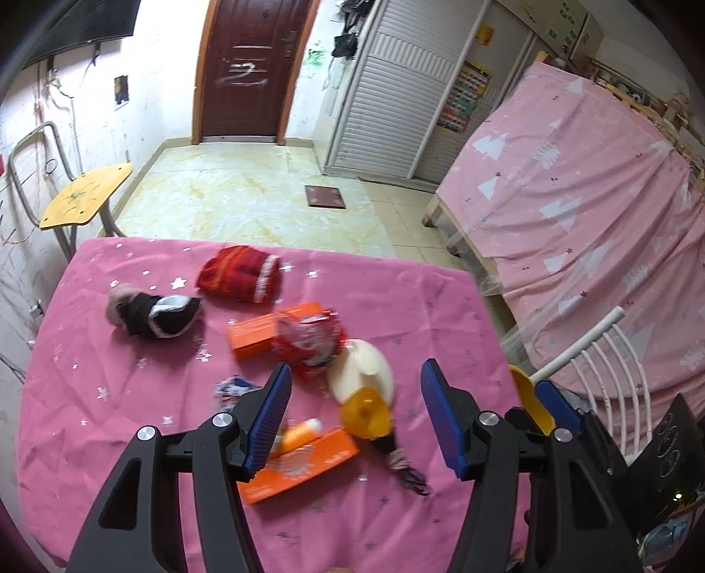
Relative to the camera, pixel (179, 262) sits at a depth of 25.5 centimeters.
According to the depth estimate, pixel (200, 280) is 23.6 centimeters from the camera.
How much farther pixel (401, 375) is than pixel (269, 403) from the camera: 17.3 centimeters.
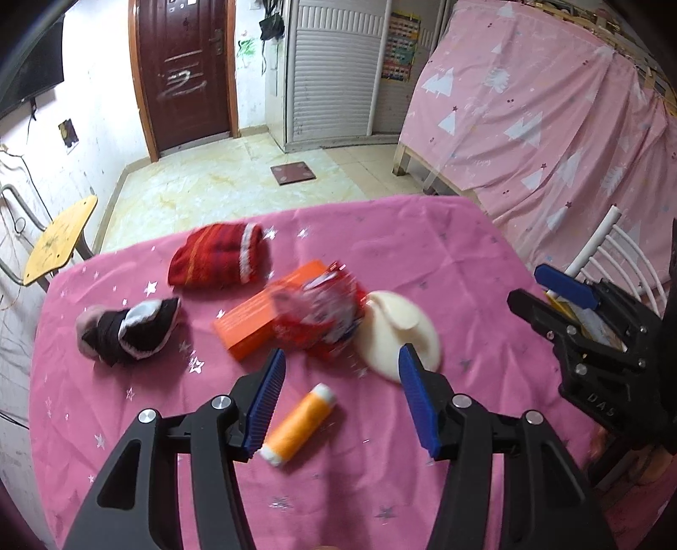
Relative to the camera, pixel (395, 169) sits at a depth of 173.2 centimeters.
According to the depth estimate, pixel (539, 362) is 18.0 centimeters from the camera.
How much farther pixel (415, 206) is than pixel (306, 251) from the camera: 4.9 centimeters.
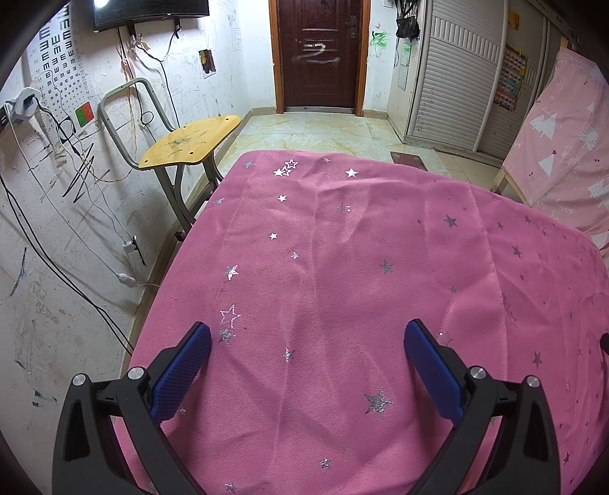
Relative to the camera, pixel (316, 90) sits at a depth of 192.3 centimeters.
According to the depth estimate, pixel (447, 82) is 117.0 centimeters from the camera.
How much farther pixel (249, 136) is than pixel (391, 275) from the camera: 165.4 centimeters.
